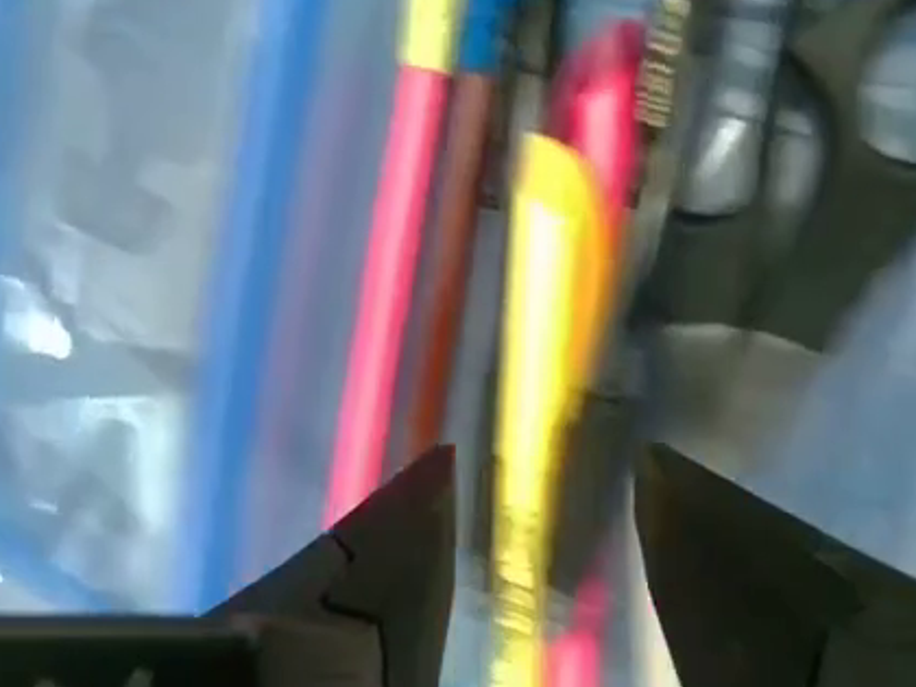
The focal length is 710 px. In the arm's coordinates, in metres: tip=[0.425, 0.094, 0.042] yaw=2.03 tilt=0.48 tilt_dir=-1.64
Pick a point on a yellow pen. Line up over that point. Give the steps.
Yellow pen: at (537, 328)
Going straight down, the gripper lands at: (572, 450)
Error right in the image ≈ -0.005 m
Error up in the image ≈ 0.021 m
Image right, in the arm's axes = (cos(yaw), sin(yaw)) = (cos(2.03), sin(2.03)) = (-0.443, 0.896)
Image up, in the arm's axes = (-sin(yaw), cos(yaw)) = (-0.896, -0.443)
Move = error right · image right + error up · image up = -0.005 · (-0.443, 0.896) + 0.021 · (-0.896, -0.443) = (-0.017, -0.014) m
Goal = tip + move = (0.425, 0.094) + (-0.017, -0.014) = (0.408, 0.080) m
Length of the move = √((-0.017)² + (-0.014)²) = 0.022 m
Lined up to begin with (within 0.02 m)? 0.022 ≥ 0.02, so no
